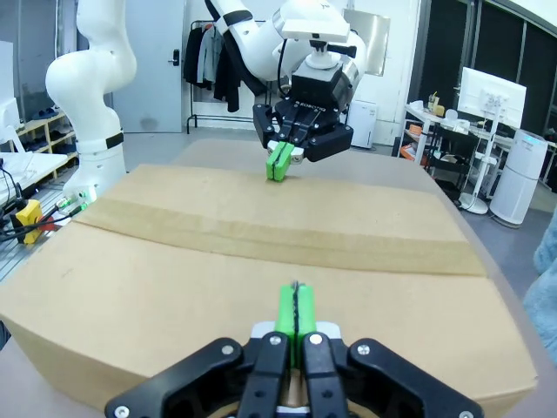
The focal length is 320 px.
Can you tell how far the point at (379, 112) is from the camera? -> 3.809 m
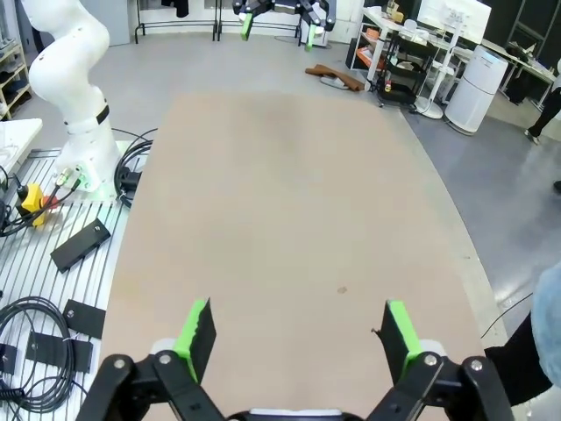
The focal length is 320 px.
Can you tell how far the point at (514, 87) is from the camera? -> 3.839 m
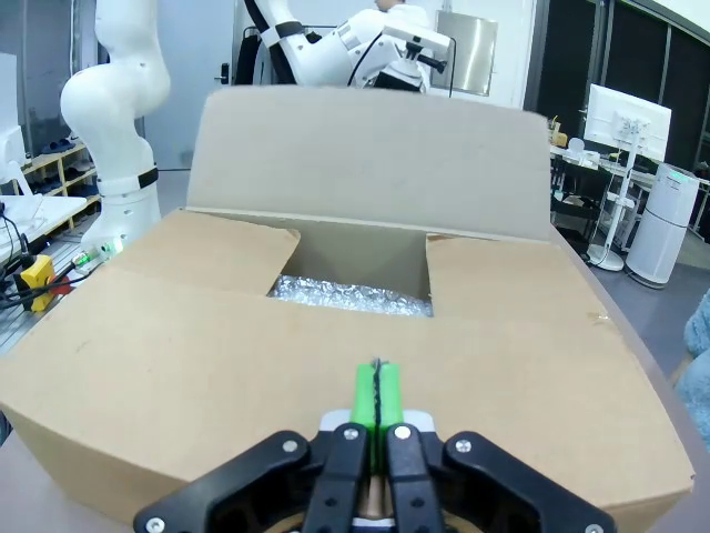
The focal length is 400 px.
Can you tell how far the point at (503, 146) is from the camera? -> 0.327 m
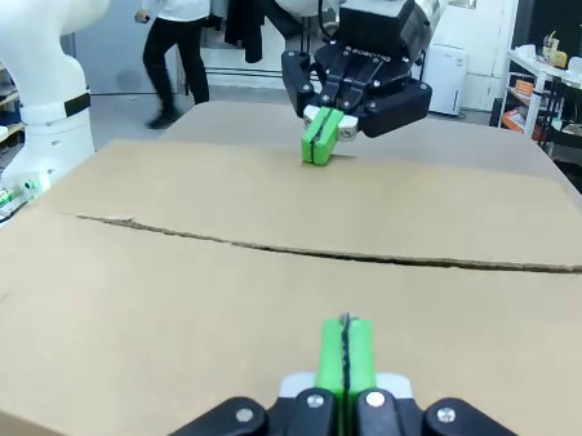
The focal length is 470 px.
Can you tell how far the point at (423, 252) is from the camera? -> 0.226 m
